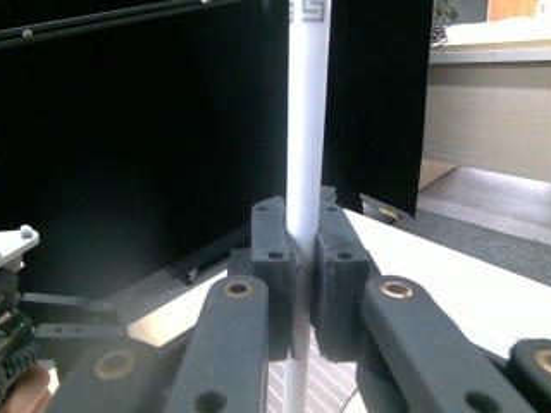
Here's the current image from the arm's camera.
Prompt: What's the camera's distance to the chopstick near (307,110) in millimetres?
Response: 79 millimeters

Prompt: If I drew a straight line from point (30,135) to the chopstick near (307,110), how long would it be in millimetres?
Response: 1204 millimeters

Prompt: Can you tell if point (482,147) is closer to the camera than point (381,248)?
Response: no

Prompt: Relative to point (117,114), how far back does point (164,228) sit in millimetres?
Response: 234 millimeters

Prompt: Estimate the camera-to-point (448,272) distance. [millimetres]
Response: 480 millimeters

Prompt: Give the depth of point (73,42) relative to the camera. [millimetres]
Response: 1039 millimeters

